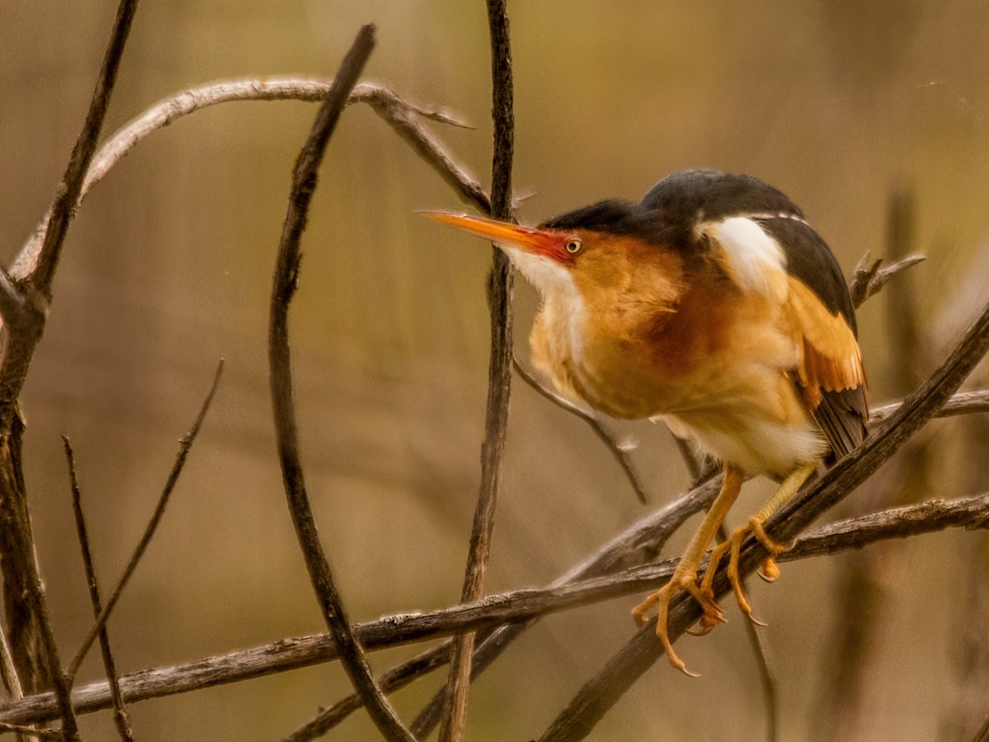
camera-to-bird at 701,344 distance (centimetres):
81.9
